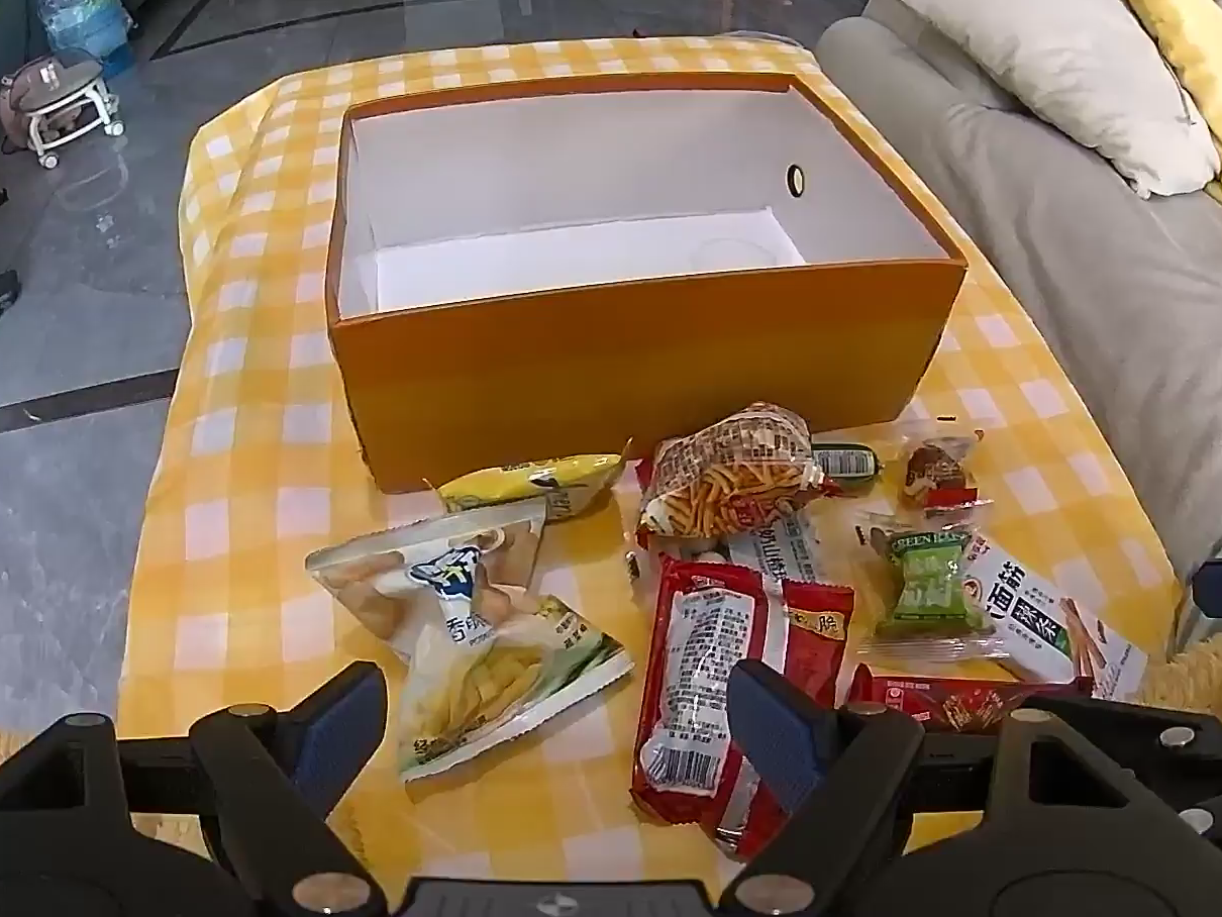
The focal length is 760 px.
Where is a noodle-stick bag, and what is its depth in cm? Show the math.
Position in the image: (740, 468)
Endpoints: (641, 516), (811, 442)
Apparent size = √((811 − 641)² + (516 − 442)²) = 185 px
Actual size ≈ 7.8 cm
Depth = focal length × actual size / apparent size = 760 × 7.8 / 185 = 32.0 cm
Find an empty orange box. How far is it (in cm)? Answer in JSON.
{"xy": [644, 357], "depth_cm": 32.4}
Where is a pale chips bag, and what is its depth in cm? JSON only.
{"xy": [493, 680], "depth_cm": 28.3}
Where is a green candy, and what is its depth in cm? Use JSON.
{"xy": [932, 584], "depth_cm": 29.6}
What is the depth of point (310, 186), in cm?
54.5
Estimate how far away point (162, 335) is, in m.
1.05
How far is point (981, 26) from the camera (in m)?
0.65
